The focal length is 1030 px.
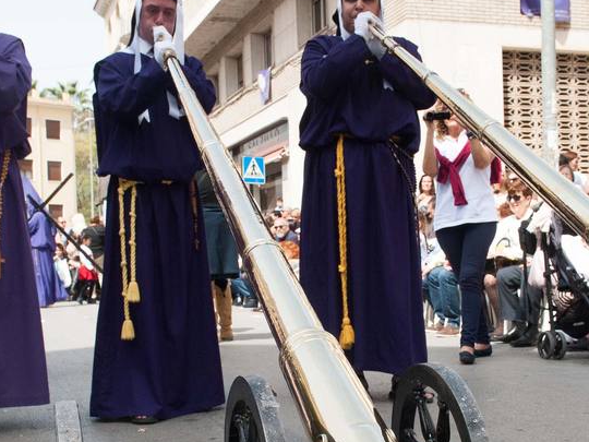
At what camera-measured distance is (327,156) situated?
18.1 ft

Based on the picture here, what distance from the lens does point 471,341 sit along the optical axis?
25.9 ft

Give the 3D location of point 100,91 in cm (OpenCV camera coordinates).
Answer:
(-96, -64, 521)

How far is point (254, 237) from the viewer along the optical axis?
2995 millimetres

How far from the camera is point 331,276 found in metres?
5.45

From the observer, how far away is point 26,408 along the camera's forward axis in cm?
625

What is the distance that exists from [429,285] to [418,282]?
609 cm

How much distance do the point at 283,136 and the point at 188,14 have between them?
22.6 ft

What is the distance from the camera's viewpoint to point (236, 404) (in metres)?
2.63

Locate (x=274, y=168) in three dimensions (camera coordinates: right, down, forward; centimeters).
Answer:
(-47, -121, 2447)

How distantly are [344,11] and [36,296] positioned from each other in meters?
2.17

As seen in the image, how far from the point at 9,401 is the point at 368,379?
254 centimetres

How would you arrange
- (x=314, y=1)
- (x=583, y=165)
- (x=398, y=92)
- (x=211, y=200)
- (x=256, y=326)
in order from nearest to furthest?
(x=398, y=92) → (x=211, y=200) → (x=256, y=326) → (x=583, y=165) → (x=314, y=1)

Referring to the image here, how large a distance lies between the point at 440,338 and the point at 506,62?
34.5 ft

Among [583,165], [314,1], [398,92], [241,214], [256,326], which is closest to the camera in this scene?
[241,214]

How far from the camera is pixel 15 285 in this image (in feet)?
17.4

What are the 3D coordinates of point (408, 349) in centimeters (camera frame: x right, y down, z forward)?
(60, 67, 532)

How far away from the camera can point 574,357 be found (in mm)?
8382

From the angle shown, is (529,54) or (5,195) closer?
(5,195)

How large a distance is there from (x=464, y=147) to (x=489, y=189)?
1.15 ft

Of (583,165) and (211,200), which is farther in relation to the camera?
(583,165)

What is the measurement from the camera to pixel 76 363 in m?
8.59
